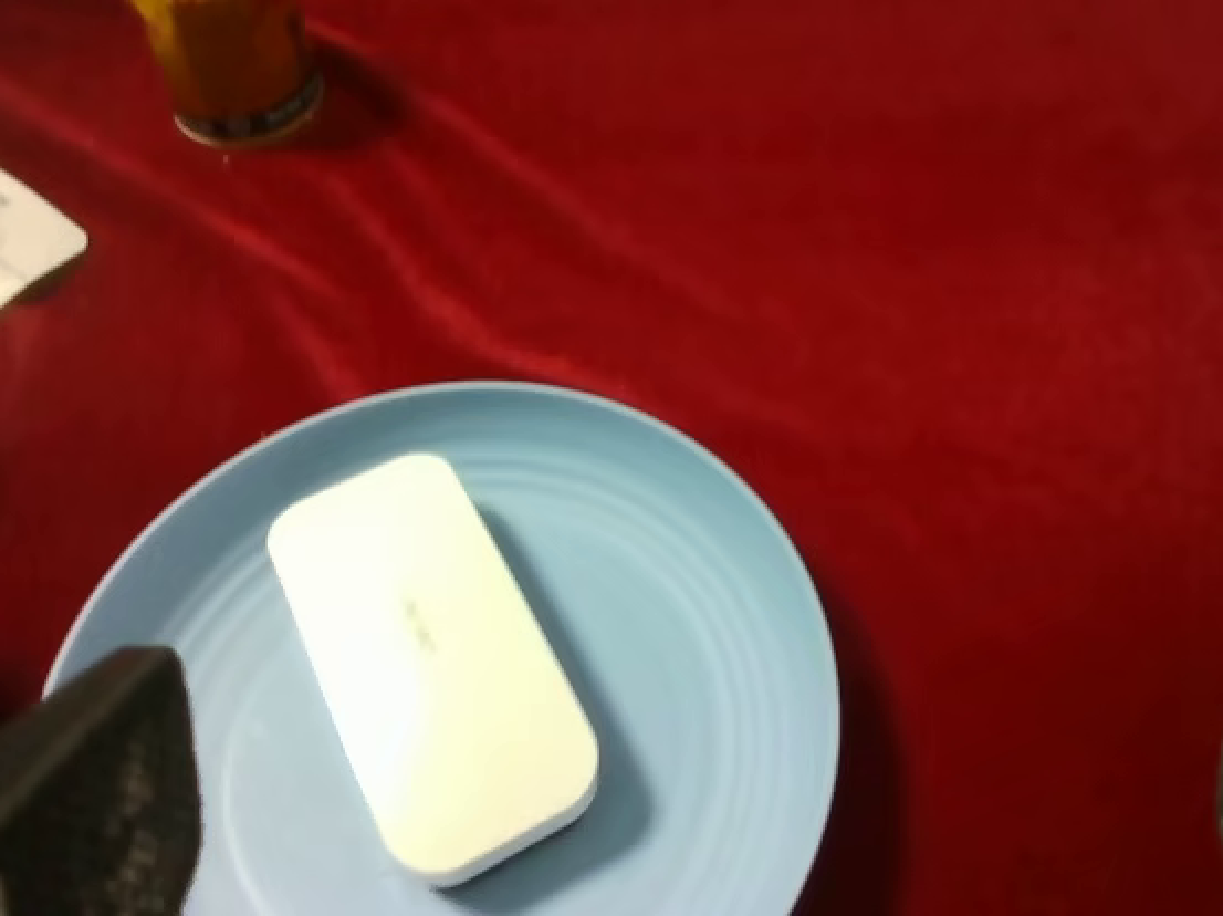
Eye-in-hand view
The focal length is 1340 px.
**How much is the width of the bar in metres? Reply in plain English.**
About 0.061 metres.

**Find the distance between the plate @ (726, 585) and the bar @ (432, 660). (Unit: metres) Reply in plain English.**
Close to 0.090 metres.

